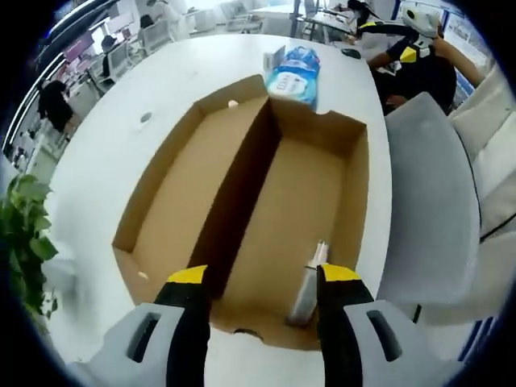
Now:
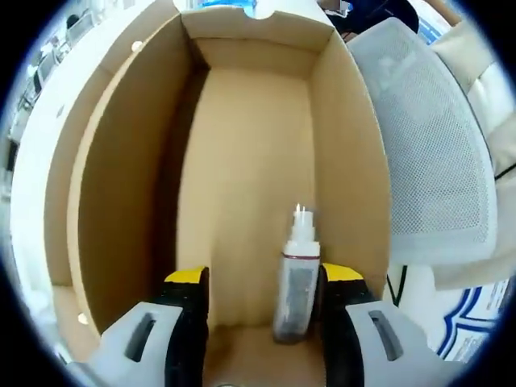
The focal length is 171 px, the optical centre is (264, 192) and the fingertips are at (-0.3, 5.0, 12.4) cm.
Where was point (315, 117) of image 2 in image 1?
[343, 187]
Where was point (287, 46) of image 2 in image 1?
[334, 133]
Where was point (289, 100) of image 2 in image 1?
[329, 172]
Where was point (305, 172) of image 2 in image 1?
[328, 220]
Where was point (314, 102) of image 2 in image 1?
[345, 177]
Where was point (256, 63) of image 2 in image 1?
[313, 140]
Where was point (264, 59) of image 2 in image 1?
[319, 139]
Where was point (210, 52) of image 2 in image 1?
[284, 125]
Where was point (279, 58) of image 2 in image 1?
[328, 140]
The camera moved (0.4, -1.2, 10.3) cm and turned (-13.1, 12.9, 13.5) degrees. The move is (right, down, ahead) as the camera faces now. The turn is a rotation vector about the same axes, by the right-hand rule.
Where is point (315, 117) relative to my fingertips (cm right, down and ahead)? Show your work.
In image 1: (343, 187)
Lens distortion: too large to triangulate
Depth by eye ≈ 16.2 cm
Right of the camera ≈ 5.4 cm
Down from the camera ≈ -7.9 cm
From the fingertips = (right, down, depth) − fingertips = (5.4, -7.9, 16.2) − (-0.3, 5.0, 12.4) = (5.7, -12.9, 3.8) cm
Between the fingers? no
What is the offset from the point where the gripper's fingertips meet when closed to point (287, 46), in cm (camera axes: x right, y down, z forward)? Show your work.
In image 1: (334, 133)
Lens distortion: too large to triangulate
Depth by eye ≈ 13.1 cm
Right of the camera ≈ 2.5 cm
Down from the camera ≈ -15.5 cm
From the fingertips = (right, down, depth) − fingertips = (2.5, -15.5, 13.1) − (-0.3, 5.0, 12.4) = (2.8, -20.5, 0.7) cm
Between the fingers? no
